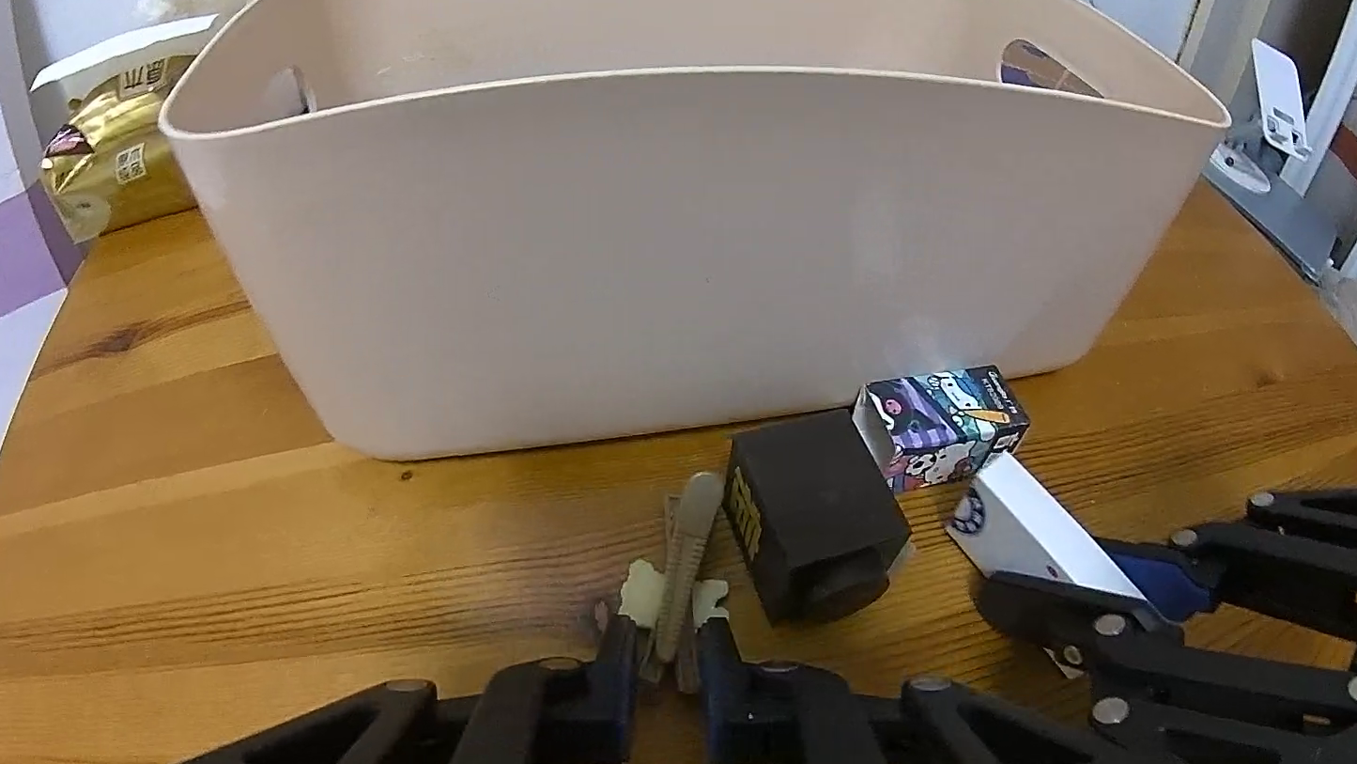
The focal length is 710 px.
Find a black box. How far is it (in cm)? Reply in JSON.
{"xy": [817, 520], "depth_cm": 16.2}
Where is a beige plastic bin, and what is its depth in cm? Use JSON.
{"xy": [609, 172], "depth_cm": 12.3}
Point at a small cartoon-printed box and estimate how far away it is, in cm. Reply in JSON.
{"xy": [932, 427], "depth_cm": 19.1}
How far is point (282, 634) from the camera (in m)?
0.171
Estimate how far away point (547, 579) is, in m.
0.186
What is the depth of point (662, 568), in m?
0.189
